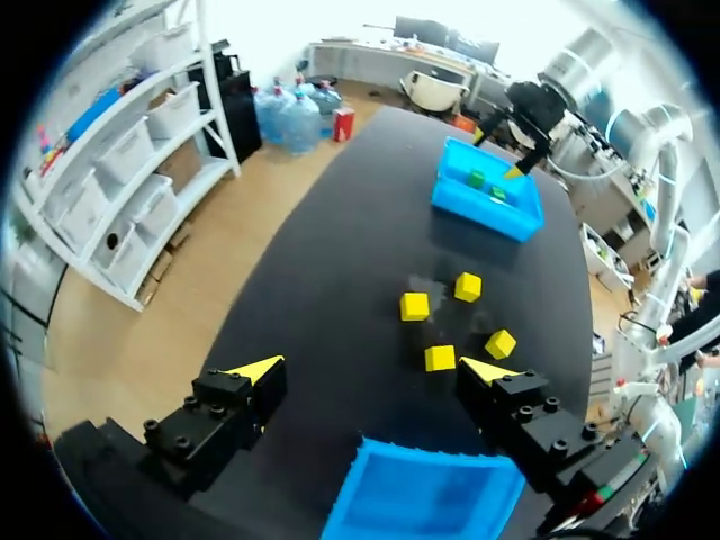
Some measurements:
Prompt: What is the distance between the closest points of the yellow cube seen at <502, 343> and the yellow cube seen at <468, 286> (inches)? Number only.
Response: 2

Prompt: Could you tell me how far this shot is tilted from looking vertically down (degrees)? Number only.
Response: 28

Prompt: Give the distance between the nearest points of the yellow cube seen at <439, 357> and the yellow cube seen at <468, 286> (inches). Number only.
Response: 3

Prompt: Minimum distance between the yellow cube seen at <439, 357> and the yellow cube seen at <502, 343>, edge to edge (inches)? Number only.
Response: 3

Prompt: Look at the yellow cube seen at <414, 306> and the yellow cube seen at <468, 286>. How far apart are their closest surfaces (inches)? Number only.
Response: 2

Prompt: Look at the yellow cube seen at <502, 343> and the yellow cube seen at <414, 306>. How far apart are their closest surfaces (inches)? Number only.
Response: 4

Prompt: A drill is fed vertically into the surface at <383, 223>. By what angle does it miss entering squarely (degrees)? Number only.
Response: 0

